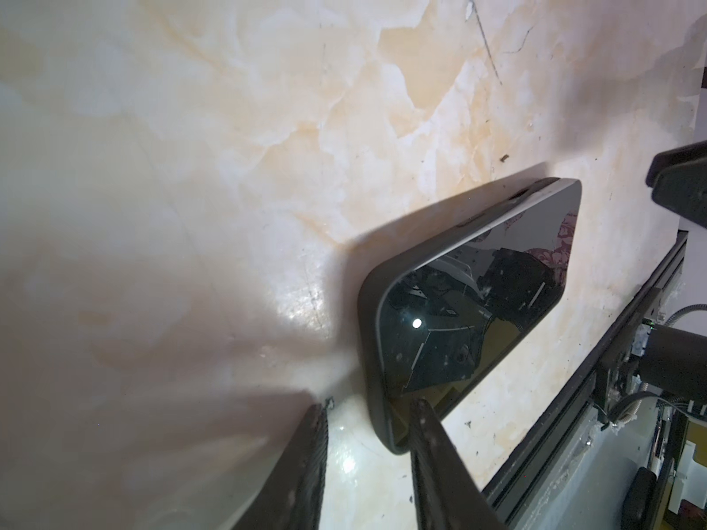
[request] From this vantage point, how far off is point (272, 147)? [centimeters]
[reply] ~7.7 cm
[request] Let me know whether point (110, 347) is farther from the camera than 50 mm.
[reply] Yep
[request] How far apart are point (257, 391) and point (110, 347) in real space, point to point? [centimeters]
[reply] ~3.6 cm
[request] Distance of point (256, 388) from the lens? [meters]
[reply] ~0.086 m
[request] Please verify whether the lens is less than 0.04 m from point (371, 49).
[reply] Nope
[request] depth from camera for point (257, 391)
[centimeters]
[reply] ~8.7 cm
